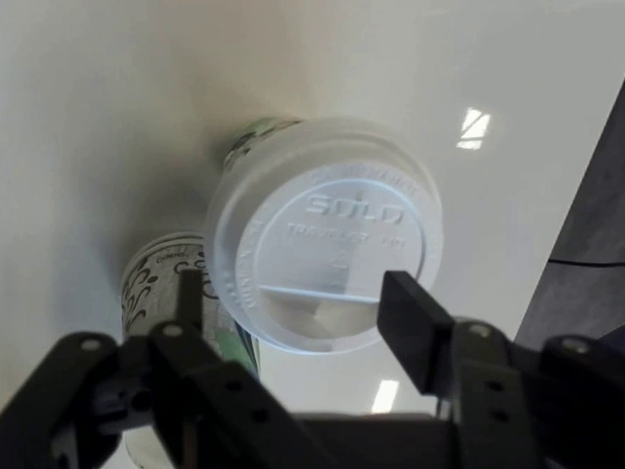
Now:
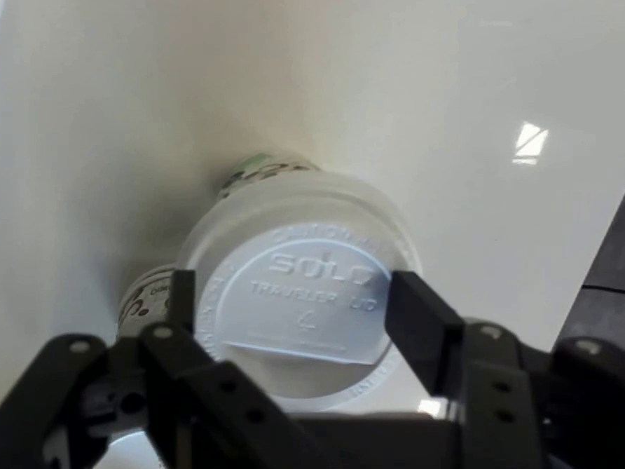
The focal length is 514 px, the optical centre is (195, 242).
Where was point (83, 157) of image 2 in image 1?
[84, 127]
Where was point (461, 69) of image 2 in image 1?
[450, 33]
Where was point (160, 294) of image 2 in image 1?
[167, 261]
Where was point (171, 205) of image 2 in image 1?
[173, 174]
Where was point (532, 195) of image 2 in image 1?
[514, 154]
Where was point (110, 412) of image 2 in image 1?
on the gripper
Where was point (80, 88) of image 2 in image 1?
[81, 56]
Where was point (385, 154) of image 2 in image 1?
[379, 117]
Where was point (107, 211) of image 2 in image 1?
[108, 182]
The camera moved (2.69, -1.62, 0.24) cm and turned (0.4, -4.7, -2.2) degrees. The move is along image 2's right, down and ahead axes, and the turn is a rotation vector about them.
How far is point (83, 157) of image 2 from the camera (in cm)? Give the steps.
Same point in image 1: (84, 127)
Lens distortion: small
Corrected for the turn = (84, 127) rotated by (-0.4, 4.7, 2.2) degrees = (132, 129)
Parallax in x = 132 − 83 = 49 px
Pixels from centre = 132 − 195 = -63 px
Depth = (focal length × move right − pixels from centre × move ahead) ÷ parallax = (514 × 2.69 − (-63) × 0.24) ÷ 49 = (1382.66 − (-15.12)) ÷ 49 = 1397.78 ÷ 49 = 28.5 cm
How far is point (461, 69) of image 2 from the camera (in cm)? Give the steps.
Same point in image 1: (450, 33)
Lens distortion: small
Corrected for the turn = (450, 33) rotated by (-0.4, 4.7, 2.2) degrees = (512, 39)
Parallax in x = 512 − 461 = 51 px
Pixels from centre = 512 − 195 = 317 px
Depth = (focal length × move right − pixels from centre × move ahead) ÷ parallax = (514 × 2.69 − 317 × 0.24) ÷ 51 = (1382.66 − 76.08) ÷ 51 = 1306.58 ÷ 51 = 25.6 cm
